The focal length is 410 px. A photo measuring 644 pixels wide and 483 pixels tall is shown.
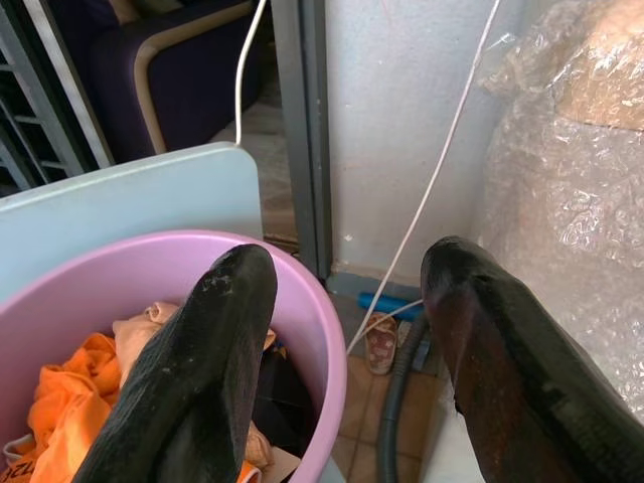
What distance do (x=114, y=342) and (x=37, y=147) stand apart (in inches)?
36.93

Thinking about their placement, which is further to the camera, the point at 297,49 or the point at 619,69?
the point at 297,49

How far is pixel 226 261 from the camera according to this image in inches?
3.34

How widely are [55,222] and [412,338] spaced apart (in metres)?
0.743

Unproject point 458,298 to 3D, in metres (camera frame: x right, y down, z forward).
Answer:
(0.027, 0.012, 0.082)

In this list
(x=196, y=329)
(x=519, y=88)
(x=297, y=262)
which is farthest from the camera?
(x=297, y=262)

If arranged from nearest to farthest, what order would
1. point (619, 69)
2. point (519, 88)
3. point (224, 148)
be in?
1. point (619, 69)
2. point (519, 88)
3. point (224, 148)

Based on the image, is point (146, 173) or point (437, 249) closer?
point (437, 249)

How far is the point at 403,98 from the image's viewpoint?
2.555 ft

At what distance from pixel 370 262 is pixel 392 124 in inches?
13.44

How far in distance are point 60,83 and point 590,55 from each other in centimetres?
125.2

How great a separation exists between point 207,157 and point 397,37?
0.458 m

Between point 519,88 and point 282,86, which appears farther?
point 282,86

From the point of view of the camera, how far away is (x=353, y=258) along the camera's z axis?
1.010 metres

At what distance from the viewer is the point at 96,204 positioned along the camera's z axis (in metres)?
0.430

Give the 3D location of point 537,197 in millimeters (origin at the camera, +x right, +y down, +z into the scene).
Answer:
(124, -24, 235)

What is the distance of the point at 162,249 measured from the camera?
437 millimetres

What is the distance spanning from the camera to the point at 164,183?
454 millimetres

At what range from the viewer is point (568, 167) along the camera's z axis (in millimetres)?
213

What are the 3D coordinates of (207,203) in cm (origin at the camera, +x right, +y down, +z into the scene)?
(-13.8, -4.3, 48.7)

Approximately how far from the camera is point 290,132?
2.757ft

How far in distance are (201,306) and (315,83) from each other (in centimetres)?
77.0

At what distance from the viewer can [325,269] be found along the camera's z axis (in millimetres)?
1018
